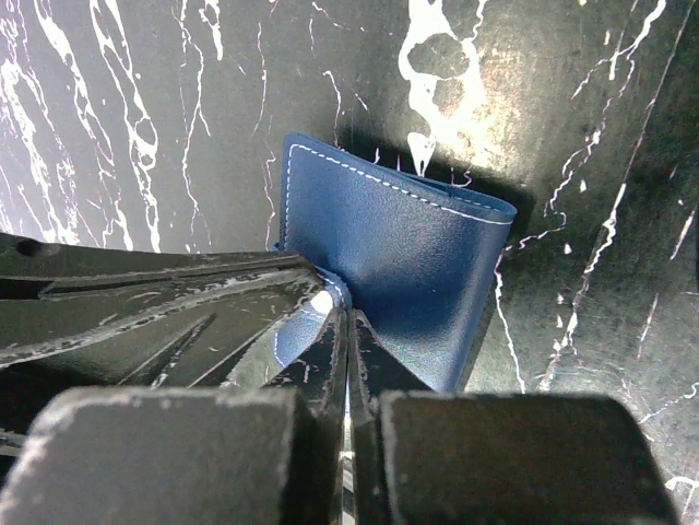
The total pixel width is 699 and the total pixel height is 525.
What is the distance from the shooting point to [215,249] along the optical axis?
0.691 ft

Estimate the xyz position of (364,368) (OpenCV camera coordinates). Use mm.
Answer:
(2, 22, 93)

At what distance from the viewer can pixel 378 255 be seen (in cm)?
13.0

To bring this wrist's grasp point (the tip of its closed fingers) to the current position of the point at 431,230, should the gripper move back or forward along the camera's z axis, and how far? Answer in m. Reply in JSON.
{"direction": "back", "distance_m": 0.033}

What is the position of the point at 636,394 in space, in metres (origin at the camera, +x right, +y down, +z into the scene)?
(0.079, 0.035, 0.118)

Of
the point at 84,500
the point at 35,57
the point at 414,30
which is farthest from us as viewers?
the point at 35,57

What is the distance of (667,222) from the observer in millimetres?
99

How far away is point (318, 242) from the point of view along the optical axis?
0.144 m

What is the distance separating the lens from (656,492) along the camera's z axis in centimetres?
3.0

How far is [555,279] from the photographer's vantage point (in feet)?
0.391

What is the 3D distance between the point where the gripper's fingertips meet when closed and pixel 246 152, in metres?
0.081

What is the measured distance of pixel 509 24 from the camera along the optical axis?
0.102 m

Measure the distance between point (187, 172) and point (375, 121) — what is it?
0.107 metres

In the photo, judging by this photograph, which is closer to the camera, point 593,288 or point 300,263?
point 593,288

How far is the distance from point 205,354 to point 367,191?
7.1 cm

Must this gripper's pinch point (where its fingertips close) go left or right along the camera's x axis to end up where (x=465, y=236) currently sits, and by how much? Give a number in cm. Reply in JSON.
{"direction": "right", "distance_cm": 3.1}

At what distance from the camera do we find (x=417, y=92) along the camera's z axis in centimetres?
12.1

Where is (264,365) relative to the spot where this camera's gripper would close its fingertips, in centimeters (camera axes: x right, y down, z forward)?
(-4.5, 3.2, 7.4)

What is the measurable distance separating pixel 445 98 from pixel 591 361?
8.5cm

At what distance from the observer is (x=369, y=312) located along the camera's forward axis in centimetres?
14.0

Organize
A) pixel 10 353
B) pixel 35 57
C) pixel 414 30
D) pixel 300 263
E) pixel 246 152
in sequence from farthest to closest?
pixel 35 57
pixel 246 152
pixel 300 263
pixel 414 30
pixel 10 353

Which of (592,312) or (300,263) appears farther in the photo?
(300,263)

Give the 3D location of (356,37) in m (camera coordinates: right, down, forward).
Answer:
(0.001, -0.068, 0.126)

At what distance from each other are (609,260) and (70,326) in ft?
0.449

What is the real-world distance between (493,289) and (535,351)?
23 mm

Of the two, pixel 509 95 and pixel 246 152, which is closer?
pixel 509 95

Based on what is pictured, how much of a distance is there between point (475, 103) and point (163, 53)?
0.450 feet
